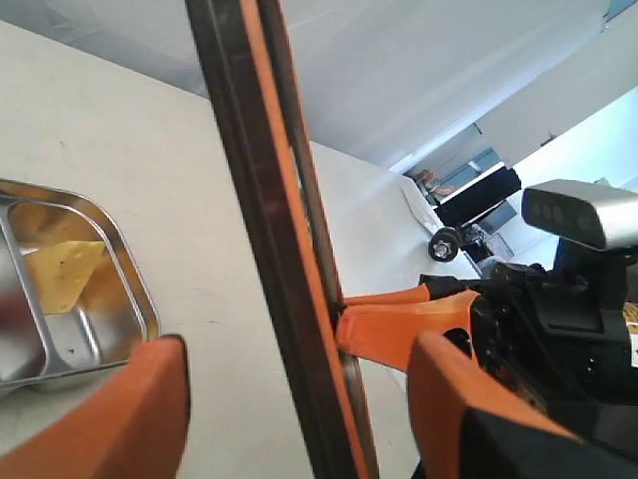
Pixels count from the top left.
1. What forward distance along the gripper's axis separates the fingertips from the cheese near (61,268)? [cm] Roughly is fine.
Around 26 cm to go.
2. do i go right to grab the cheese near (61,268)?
No
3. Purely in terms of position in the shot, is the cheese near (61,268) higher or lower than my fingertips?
The cheese near (61,268) is higher in the shot.
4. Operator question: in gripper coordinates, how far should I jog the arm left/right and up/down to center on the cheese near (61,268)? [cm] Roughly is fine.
Go 18 cm left and 9 cm down.
